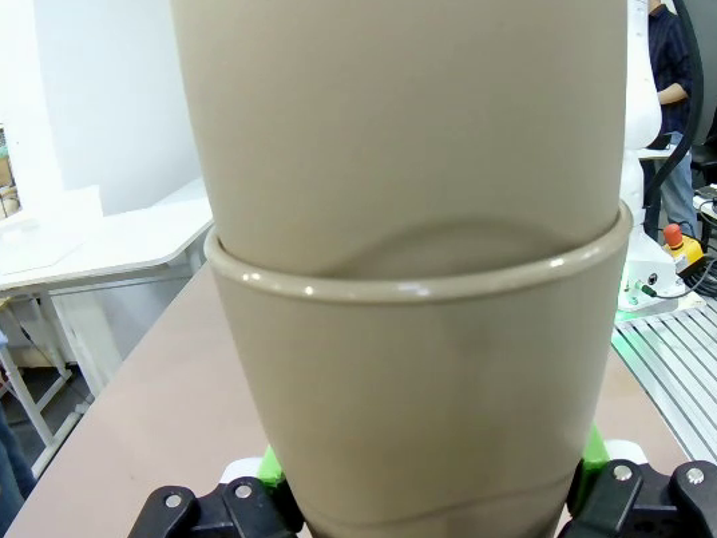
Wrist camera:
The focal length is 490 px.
<question>Where along the depth axis is the surface at column 72, row 483, counting from the camera, in metres?</question>
<answer>It's roughly 0.391 m from the lens.</answer>
<question>Depth reading at the surface at column 94, row 272, in metres?</question>
<answer>1.084 m, roughly.</answer>
<question>distance from camera to the surface at column 139, row 444, in metres?</question>
<answer>That's 0.445 m.</answer>
